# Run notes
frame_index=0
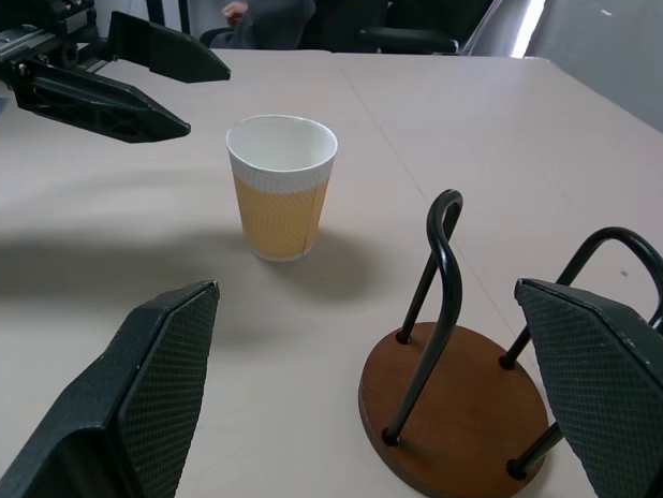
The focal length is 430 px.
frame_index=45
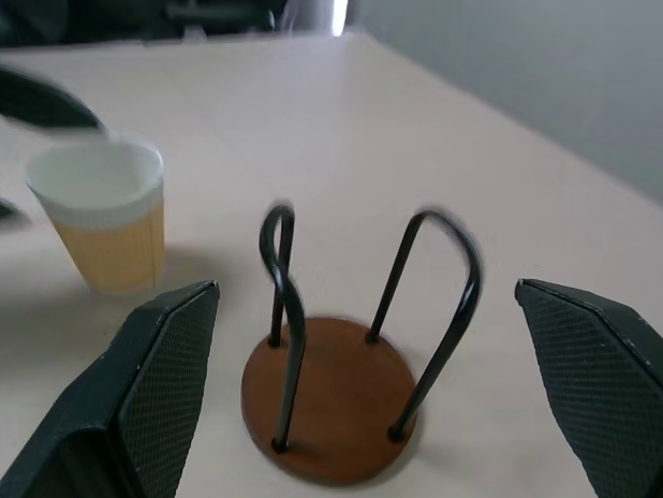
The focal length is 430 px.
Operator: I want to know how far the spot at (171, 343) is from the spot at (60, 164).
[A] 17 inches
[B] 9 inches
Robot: [B] 9 inches
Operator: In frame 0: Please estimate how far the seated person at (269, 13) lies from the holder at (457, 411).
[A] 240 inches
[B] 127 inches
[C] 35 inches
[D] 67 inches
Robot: [C] 35 inches
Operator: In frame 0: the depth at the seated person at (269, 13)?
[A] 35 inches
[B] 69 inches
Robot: [A] 35 inches
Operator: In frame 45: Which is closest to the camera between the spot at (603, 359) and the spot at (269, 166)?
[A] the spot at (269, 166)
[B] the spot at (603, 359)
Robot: [B] the spot at (603, 359)
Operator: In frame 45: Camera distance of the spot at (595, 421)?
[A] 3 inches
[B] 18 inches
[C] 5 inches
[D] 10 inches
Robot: [A] 3 inches
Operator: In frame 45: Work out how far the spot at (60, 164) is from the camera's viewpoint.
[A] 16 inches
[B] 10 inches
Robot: [B] 10 inches
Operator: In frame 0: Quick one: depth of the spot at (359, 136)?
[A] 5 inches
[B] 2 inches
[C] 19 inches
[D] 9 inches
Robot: [C] 19 inches
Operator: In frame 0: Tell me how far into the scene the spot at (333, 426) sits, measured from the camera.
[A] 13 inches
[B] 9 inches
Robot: [B] 9 inches
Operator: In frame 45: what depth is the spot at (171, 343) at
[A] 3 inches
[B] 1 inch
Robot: [A] 3 inches
